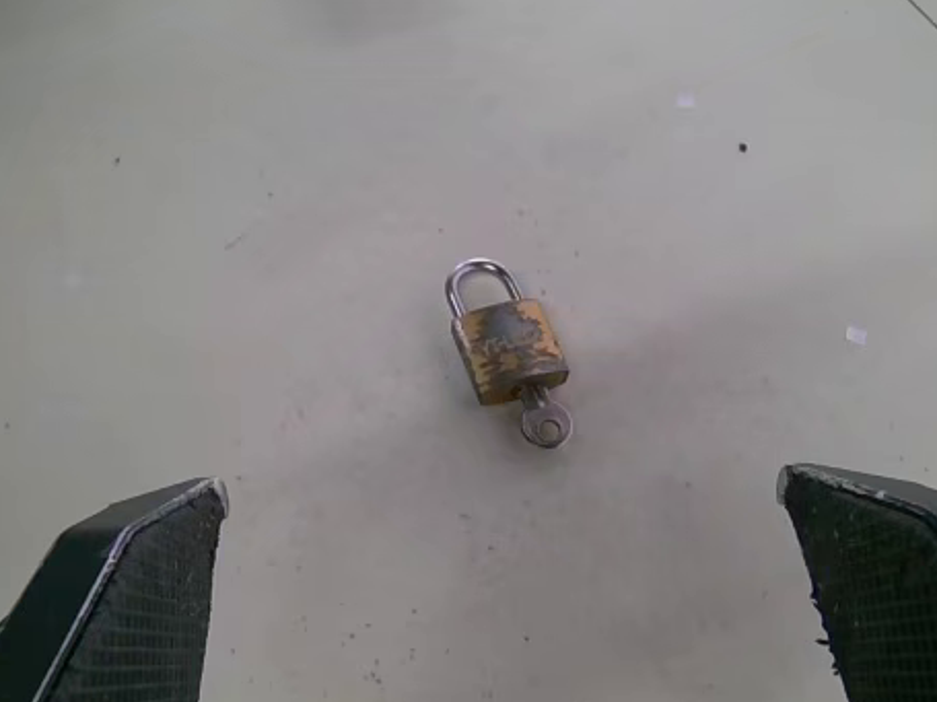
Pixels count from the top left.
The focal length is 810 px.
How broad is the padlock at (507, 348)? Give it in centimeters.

roughly 2.6 centimeters

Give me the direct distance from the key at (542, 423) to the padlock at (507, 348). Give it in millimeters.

Looks like 21 millimeters.

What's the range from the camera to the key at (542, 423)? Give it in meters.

Around 0.200 meters.

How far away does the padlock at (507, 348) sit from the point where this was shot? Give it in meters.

0.202 meters or so.

